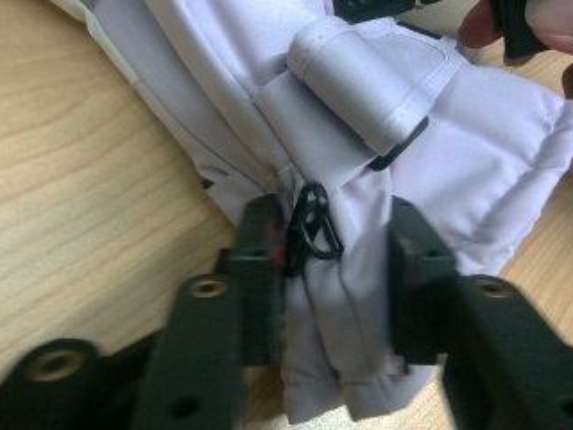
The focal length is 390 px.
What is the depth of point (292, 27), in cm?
9.6
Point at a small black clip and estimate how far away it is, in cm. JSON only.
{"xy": [310, 219], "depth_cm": 8.8}
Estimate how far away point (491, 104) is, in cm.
10.4
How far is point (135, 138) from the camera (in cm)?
12.8
